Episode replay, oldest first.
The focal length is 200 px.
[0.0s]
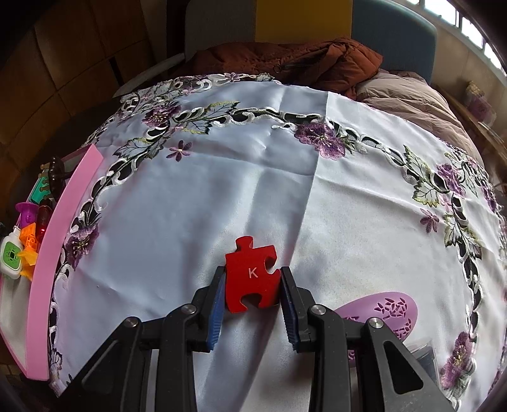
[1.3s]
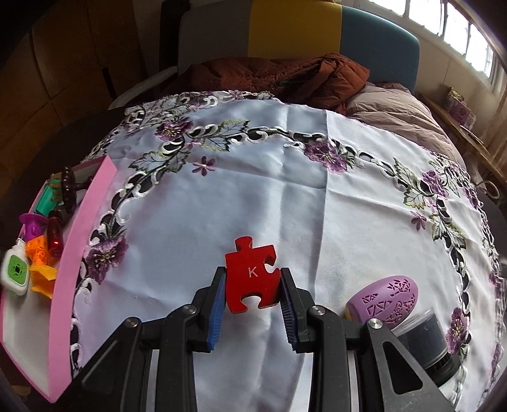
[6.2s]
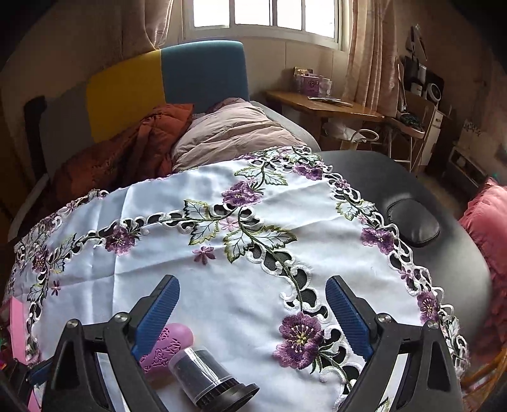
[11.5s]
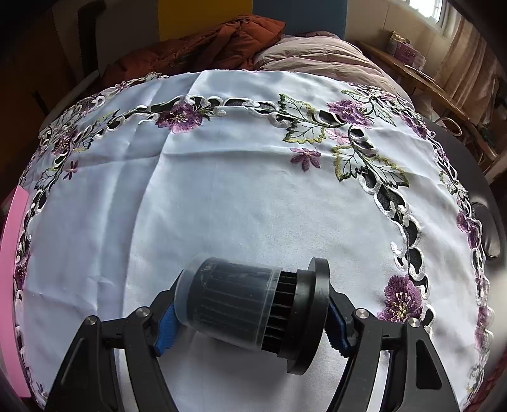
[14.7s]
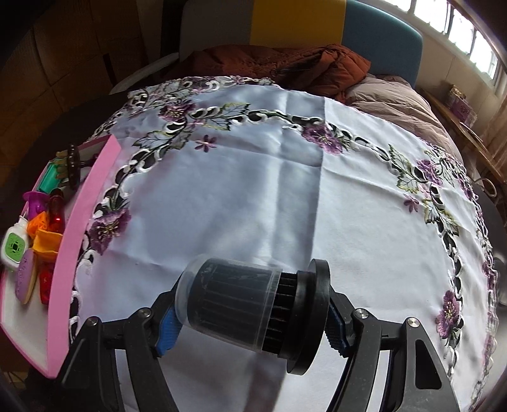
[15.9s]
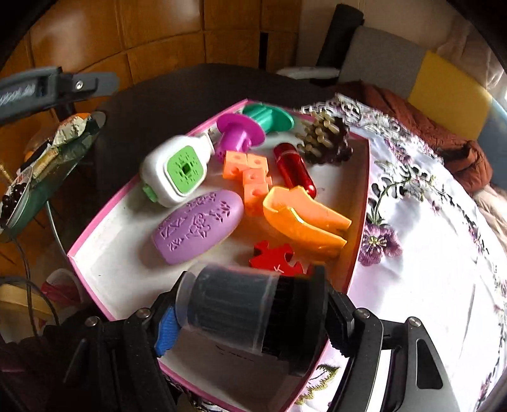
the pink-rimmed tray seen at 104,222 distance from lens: 5 inches
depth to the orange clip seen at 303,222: 5 inches
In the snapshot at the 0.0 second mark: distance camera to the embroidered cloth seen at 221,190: 6 inches
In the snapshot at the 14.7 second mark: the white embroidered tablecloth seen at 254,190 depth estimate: 7 inches
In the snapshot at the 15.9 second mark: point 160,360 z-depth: 4 inches
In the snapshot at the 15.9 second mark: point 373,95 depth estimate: 20 inches
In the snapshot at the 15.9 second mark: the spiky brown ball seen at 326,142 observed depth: 7 inches
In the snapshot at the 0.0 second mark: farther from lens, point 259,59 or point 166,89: point 259,59
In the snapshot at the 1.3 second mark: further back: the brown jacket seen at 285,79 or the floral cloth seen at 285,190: the brown jacket
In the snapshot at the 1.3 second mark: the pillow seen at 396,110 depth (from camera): 14 inches
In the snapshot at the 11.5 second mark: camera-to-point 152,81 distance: 9 inches
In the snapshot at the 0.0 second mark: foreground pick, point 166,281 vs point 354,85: point 166,281
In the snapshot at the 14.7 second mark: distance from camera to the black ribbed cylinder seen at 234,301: 3 inches
